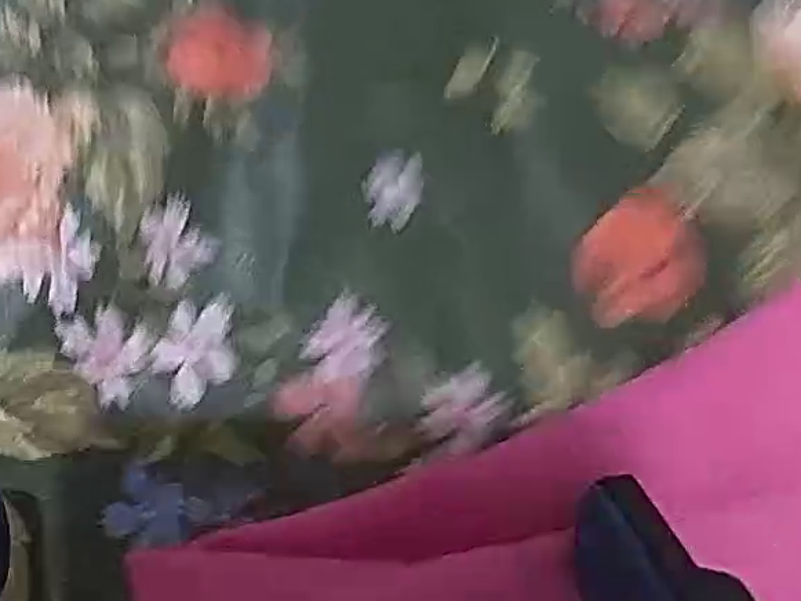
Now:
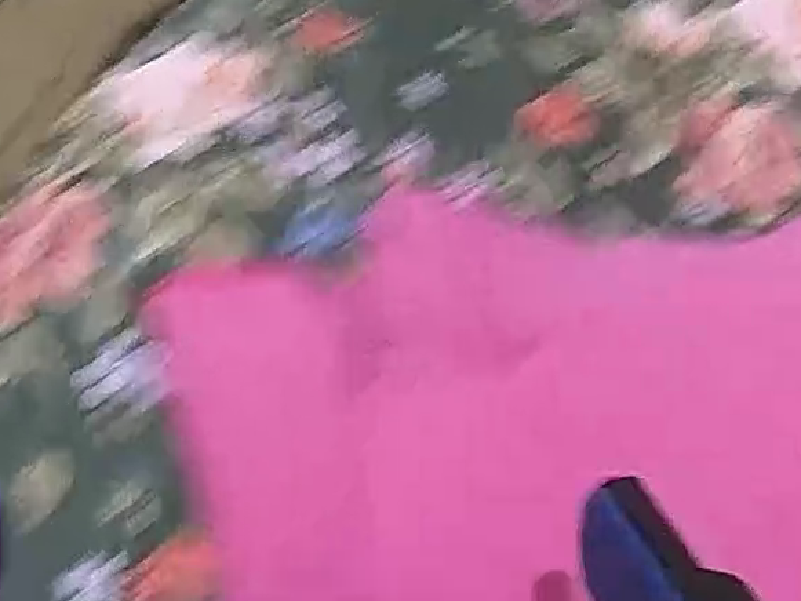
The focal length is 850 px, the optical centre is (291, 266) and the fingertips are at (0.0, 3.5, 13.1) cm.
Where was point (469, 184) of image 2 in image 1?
[469, 408]
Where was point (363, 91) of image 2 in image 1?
[265, 205]
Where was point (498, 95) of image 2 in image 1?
[536, 207]
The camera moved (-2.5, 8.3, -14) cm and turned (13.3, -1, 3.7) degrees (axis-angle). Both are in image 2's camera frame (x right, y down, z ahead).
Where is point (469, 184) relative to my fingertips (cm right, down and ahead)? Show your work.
Match in image 1: (469, 408)
Lens distortion: small
Without the rotation = (469, 408) rotated by (-13.3, 1, -3.7) degrees = (513, 610)
Parallax in y = 610 - 184 = 426 px
Pixels from centre = 610 - 266 = 344 px
Depth = (focal length × move down - pixels from centre × move ahead) / parallax = (850 × 8.3 - 344 × (-14)) / 426 = (7055 - (-4816)) / 426 = 11871 / 426 = 27.9 cm
Right of the camera = (x - centre x) × depth / focal length = (469 - 291) × 27.9 / 850 = 5.8 cm
Down from the camera = (y - centre y) × depth / focal length = (184 - 266) × 27.9 / 850 = -2.7 cm
From the fingertips = (right, down, depth) - fingertips = (5.8, -2.7, 27.9) - (0.0, 3.5, 13.1) = (5.8, -6.2, 14.8) cm
Between the fingers? no
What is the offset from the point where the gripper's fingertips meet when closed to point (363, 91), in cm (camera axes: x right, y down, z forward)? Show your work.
Match in image 1: (265, 205)
Lens distortion: small
Without the rotation = (265, 205) rotated by (-13.3, 1, -3.7) degrees = (282, 405)
Parallax in y = 405 - 91 = 314 px
Pixels from centre = 405 - 266 = 139 px
Depth = (focal length × move down - pixels from centre × move ahead) / parallax = (850 × 8.3 - 139 × (-14)) / 314 = (7055 - (-1946)) / 314 = 9001 / 314 = 28.7 cm
Right of the camera = (x - centre x) × depth / focal length = (363 - 291) × 28.7 / 850 = 2.4 cm
Down from the camera = (y - centre y) × depth / focal length = (91 - 266) × 28.7 / 850 = -5.9 cm
From the fingertips = (right, down, depth) - fingertips = (2.4, -5.9, 28.7) - (0.0, 3.5, 13.1) = (2.4, -9.4, 15.6) cm
Between the fingers? no
